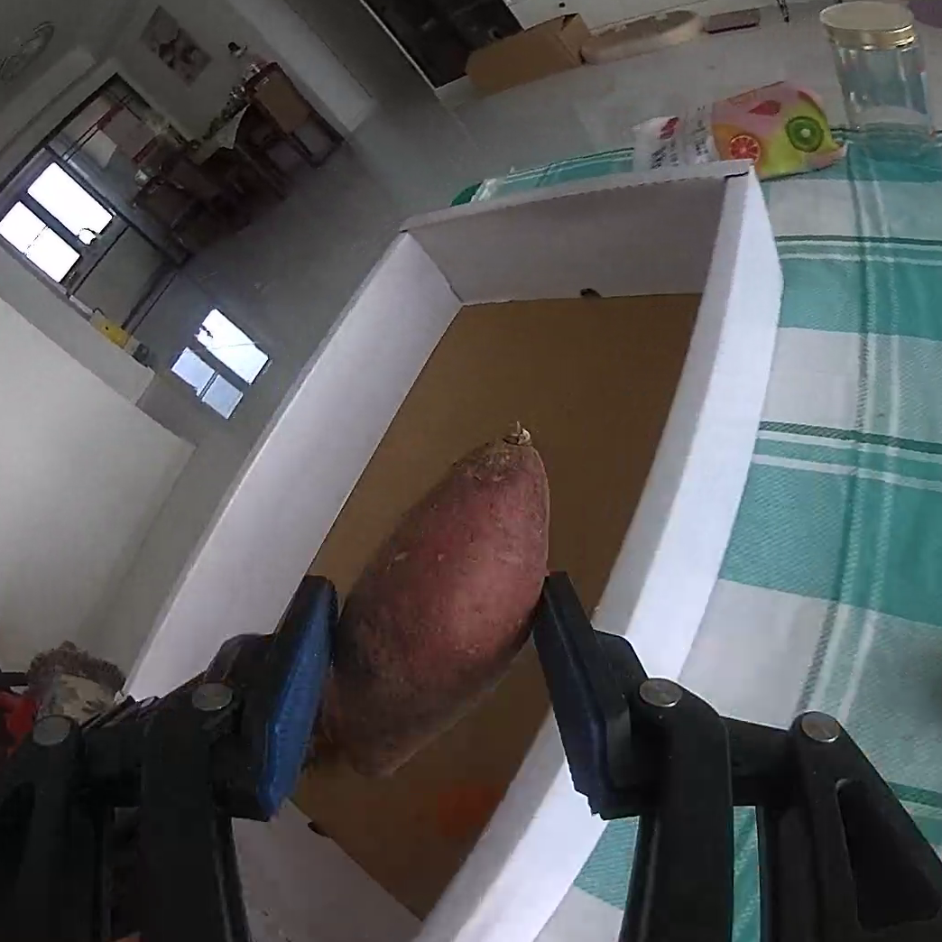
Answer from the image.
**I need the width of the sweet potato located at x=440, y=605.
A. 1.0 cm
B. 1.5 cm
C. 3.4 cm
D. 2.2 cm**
C. 3.4 cm

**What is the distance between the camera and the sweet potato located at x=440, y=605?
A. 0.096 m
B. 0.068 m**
A. 0.096 m

